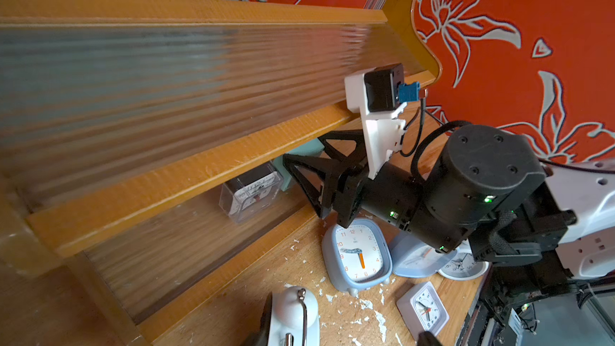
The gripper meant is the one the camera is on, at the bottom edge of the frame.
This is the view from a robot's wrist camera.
- Lateral shift needed to align the end effector with the small white square clock at pixel <420, 306>? (in m) Answer in JSON. Count left as positive.
- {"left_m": -0.123}
- Would a 0.4 metres advance of the TCP along its approach vector fall short of the small white square clock at pixel <420, 306>? Answer in JSON.
- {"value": false}
